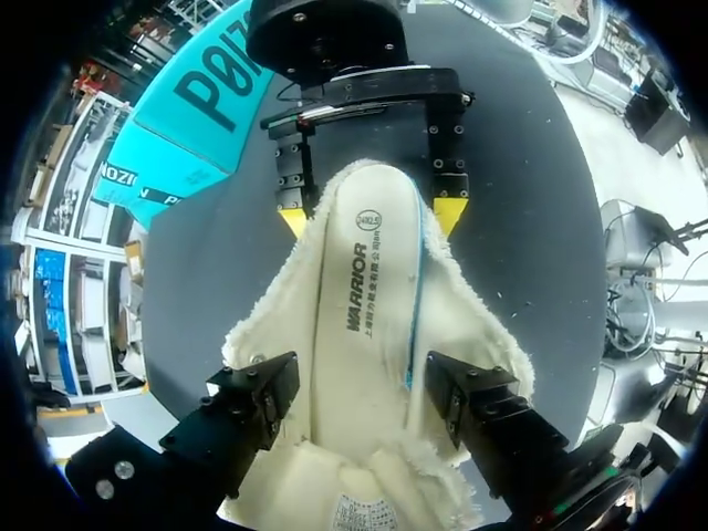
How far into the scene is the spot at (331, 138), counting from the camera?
Approx. 0.208 m.
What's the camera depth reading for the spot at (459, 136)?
Approx. 0.111 m.
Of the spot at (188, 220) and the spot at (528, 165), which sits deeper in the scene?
The spot at (188, 220).
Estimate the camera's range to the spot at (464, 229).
Approx. 0.159 m.
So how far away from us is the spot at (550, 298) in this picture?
Approx. 0.128 m.
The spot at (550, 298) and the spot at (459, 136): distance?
Approx. 0.131 m.
